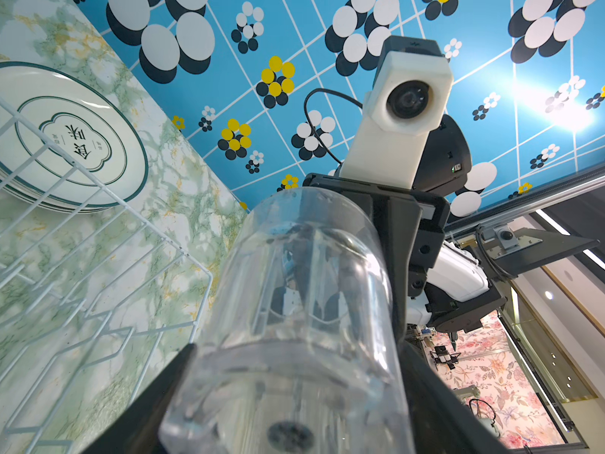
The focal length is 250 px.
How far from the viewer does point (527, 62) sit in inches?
19.97

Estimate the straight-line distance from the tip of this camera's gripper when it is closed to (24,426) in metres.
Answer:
0.30

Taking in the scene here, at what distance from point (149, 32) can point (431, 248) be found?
628 mm

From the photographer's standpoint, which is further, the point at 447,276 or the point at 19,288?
the point at 447,276

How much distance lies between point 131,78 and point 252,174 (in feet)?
1.03

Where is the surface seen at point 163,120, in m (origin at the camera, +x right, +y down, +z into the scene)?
(-0.289, -0.206, 0.505)

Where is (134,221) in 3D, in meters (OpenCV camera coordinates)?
(-0.256, -0.009, 0.377)

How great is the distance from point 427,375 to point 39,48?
1.809 ft

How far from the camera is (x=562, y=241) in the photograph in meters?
0.59

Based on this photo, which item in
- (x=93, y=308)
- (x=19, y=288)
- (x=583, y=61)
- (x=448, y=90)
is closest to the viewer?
(x=448, y=90)

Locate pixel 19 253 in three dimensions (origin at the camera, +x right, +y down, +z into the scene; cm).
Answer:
(-29.1, 2.5, 25.4)

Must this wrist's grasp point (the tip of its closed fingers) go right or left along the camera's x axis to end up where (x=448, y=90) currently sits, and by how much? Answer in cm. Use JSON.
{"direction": "right", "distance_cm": 7.6}

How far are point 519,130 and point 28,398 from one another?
0.90m

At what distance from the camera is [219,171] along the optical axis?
66.4 cm

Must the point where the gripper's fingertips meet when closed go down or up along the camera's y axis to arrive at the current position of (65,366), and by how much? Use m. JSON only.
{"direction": "down", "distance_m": 0.087}

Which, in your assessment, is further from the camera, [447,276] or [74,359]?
[447,276]

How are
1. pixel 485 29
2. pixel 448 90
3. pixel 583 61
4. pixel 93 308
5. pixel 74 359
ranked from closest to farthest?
pixel 448 90 < pixel 74 359 < pixel 93 308 < pixel 485 29 < pixel 583 61

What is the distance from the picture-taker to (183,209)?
0.47 metres

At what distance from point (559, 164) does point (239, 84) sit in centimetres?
79.8

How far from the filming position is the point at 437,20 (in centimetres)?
46.9

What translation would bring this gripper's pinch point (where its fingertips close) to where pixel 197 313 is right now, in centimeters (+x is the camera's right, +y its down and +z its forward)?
(-15.3, 7.5, 28.6)

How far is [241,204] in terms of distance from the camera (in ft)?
2.35

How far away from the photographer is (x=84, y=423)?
26.0 centimetres

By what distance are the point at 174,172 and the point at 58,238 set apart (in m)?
0.23

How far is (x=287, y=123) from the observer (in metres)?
0.59

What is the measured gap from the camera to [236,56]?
507 millimetres

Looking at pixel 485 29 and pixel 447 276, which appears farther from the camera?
pixel 485 29
